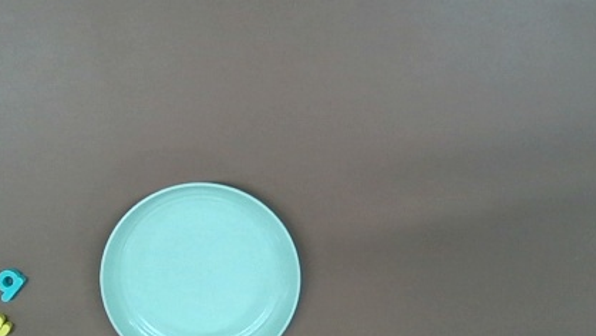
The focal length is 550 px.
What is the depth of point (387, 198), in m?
0.559
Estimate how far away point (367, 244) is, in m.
0.567
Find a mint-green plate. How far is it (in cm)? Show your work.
Location: (201, 266)
Edges: (101, 278), (299, 278)
Size in pixels = 299 − 101 = 198 px
Actual size ≈ 19.7 cm
Depth = focal length × actual size / size in pixels = 550 × 19.7 / 198 = 54.7 cm
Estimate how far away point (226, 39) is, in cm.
53.2
